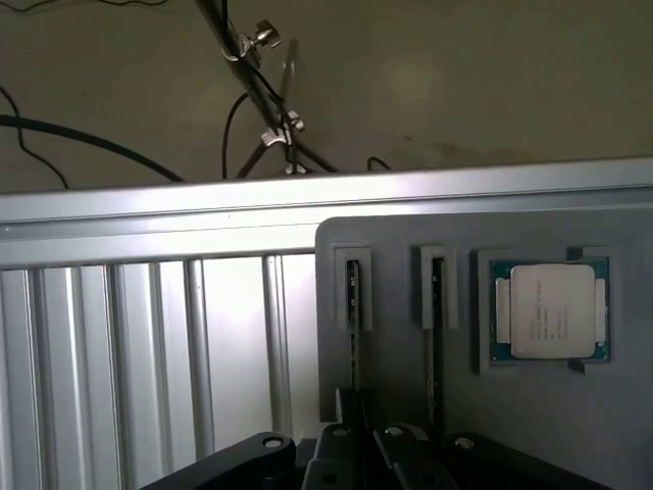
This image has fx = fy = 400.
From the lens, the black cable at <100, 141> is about 0.369 m away.
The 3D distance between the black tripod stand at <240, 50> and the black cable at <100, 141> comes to 0.154 m.
